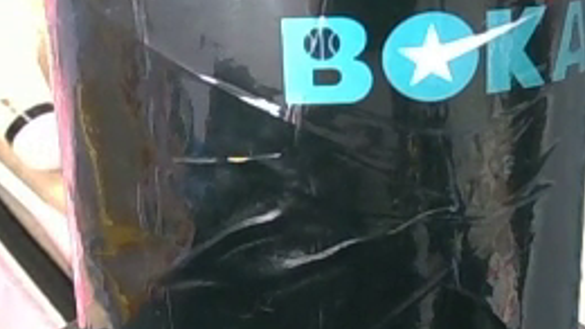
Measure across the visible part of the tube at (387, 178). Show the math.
Physical size ≈ 5.6 cm
Edges: (66, 178), (583, 178)
Size in pixels = 583 - 66 = 517 px
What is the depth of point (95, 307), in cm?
9.7
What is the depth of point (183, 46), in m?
0.080
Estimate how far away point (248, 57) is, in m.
0.079
